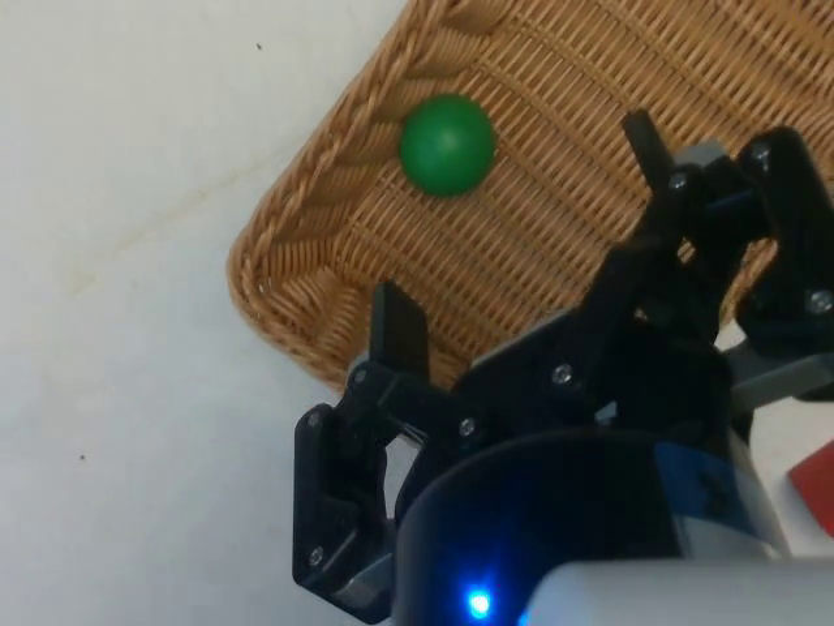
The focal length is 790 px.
width of the ball at pixel <446, 145> in inches? Round it. around 2in
Tell me the distance from the viewpoint to the ball at pixel <446, 145>. (in inches) Round it. around 14in
